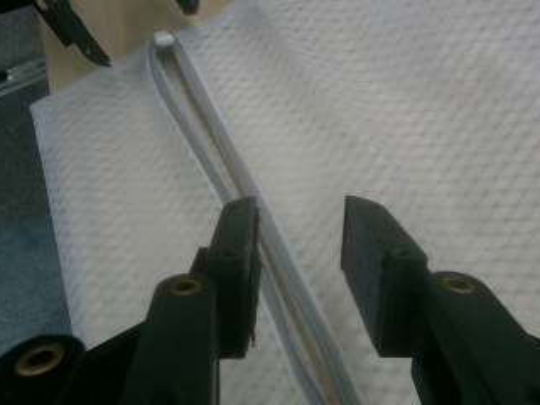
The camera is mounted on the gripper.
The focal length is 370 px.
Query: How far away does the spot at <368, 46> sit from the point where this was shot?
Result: 0.204 meters
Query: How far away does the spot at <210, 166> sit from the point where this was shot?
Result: 0.191 meters
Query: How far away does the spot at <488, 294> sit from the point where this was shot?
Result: 0.066 meters
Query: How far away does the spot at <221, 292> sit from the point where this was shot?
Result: 0.074 meters
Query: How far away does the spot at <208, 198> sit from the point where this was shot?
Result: 0.183 meters
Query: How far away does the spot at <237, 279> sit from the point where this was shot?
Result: 0.073 meters
